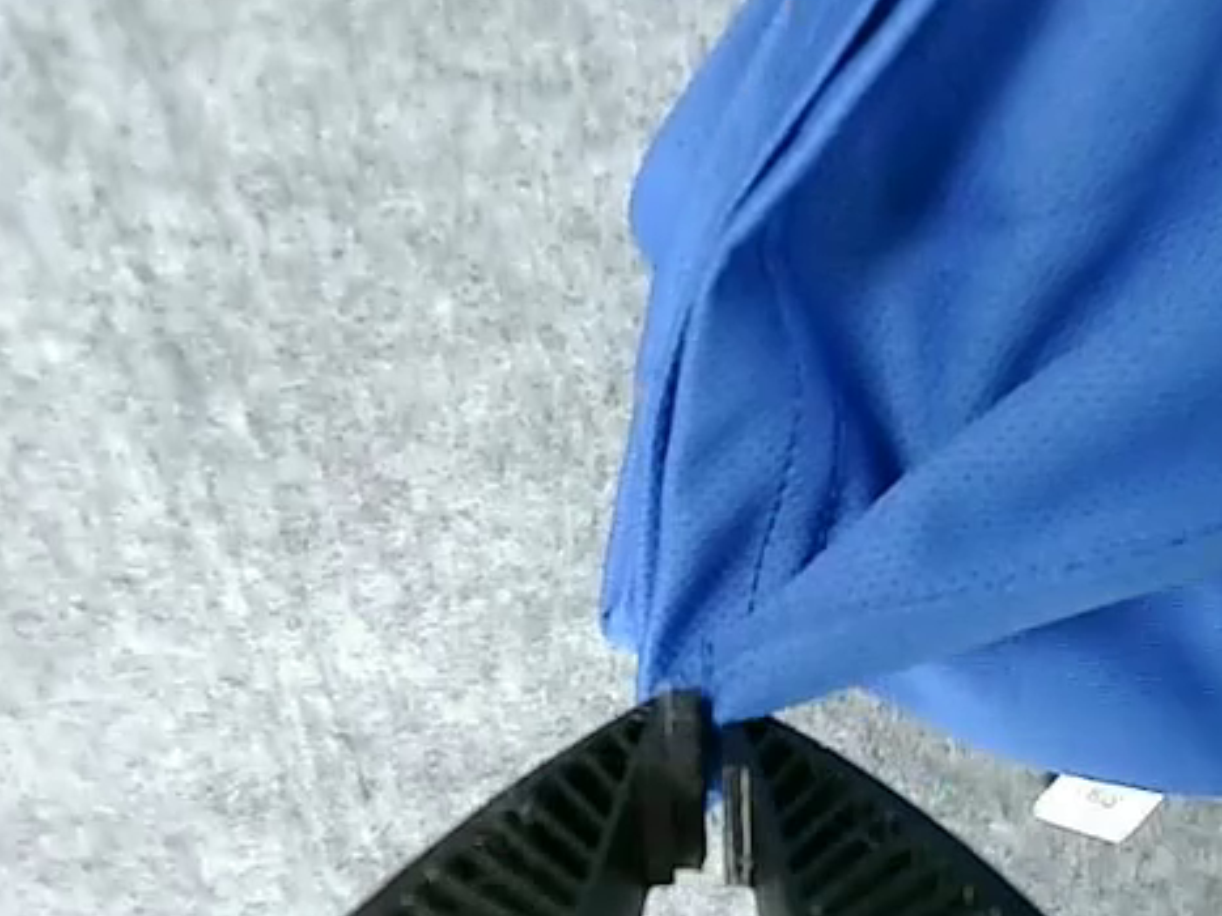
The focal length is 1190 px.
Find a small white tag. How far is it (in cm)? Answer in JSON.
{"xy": [1095, 810], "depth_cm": 17.5}
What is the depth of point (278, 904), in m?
0.189
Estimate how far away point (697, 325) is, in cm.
13.5
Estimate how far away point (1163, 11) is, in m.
0.129
